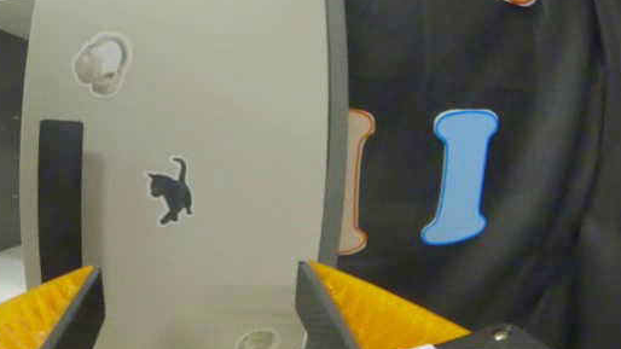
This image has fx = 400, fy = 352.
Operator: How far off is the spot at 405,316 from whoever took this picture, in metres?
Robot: 0.119 m
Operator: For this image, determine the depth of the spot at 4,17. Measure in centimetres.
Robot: 37.7 cm
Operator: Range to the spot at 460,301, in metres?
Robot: 0.839 m
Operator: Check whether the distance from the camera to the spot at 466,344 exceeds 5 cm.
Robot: yes
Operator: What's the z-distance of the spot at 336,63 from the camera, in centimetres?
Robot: 33.3 cm
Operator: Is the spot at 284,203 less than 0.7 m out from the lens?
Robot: yes
